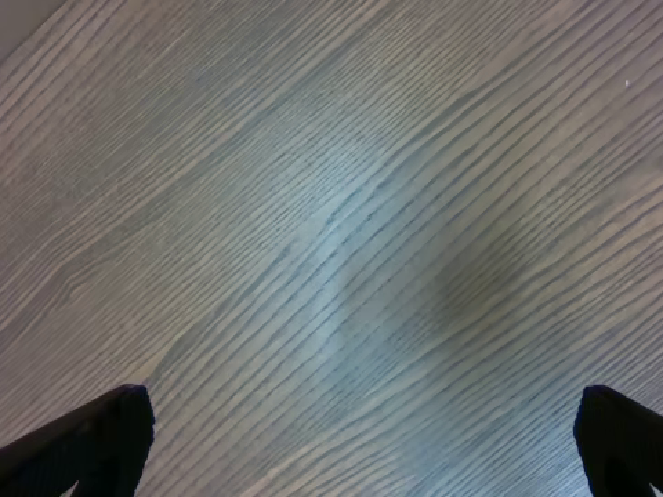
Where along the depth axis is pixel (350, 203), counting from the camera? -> about 32.0 centimetres
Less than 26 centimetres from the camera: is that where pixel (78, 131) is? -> no
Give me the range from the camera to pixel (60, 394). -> about 35.8 centimetres
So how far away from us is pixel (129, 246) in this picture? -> about 34.6 centimetres
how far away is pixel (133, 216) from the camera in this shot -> about 34.5 centimetres
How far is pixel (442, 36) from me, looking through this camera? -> about 30.7 centimetres
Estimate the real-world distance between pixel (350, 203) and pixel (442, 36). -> about 13.3 centimetres
